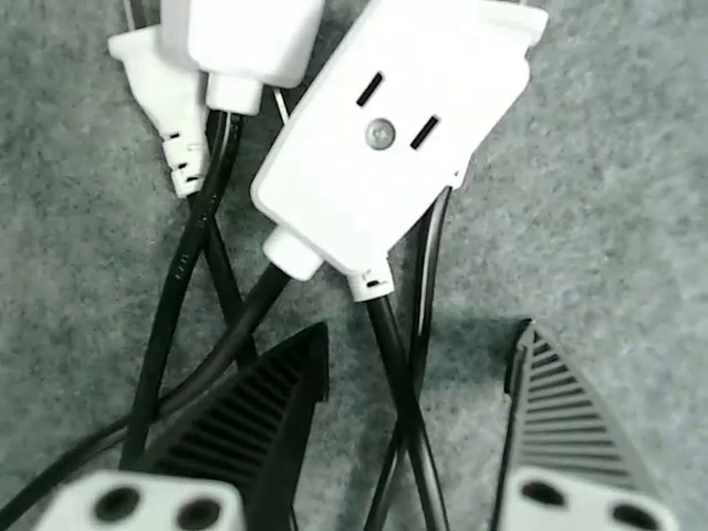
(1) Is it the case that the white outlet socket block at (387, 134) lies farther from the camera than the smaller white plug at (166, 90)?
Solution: No.
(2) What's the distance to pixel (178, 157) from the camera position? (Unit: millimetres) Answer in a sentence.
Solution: Pixel (178, 157) appears at a camera distance of 103 mm.
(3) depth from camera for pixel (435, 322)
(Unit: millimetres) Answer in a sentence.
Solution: The range from the camera to pixel (435, 322) is 104 mm.
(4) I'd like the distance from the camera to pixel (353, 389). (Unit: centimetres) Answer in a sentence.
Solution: Seen from the camera, pixel (353, 389) lies at a depth of 10.9 cm.
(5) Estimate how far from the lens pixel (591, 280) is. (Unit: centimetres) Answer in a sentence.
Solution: The distance between the lens and pixel (591, 280) is 9.8 cm.
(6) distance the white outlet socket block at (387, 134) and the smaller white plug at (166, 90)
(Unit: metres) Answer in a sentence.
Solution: The segment joining the white outlet socket block at (387, 134) and the smaller white plug at (166, 90) has a length of 0.049 m.
